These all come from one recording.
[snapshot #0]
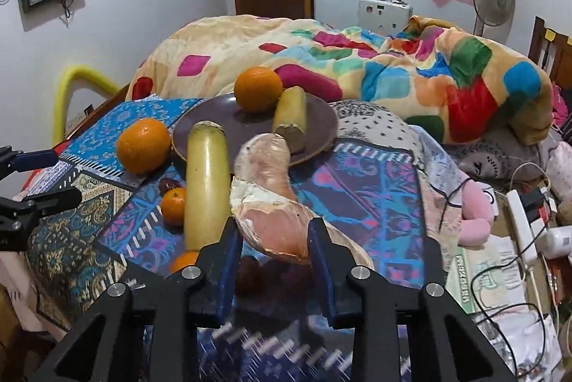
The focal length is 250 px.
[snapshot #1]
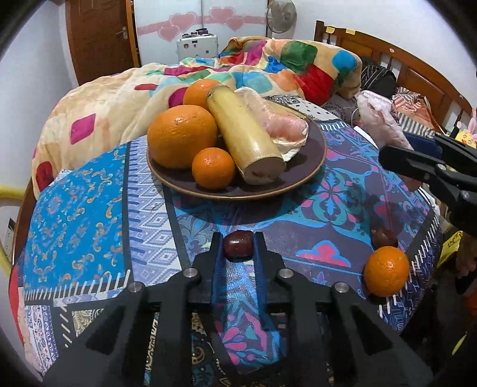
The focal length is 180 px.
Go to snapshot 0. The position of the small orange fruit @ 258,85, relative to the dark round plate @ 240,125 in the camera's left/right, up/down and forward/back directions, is 0.023 m right, 0.050 m up and 0.010 m back.
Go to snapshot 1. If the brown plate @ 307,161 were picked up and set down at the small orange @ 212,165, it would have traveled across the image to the left.
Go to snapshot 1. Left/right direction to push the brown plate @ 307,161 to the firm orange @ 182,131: left.
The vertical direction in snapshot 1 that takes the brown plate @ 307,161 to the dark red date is down.
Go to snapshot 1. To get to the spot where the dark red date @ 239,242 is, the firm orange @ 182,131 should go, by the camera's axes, 0.044 m right, 0.080 m down and 0.017 m back.
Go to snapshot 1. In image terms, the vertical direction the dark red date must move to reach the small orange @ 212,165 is up.
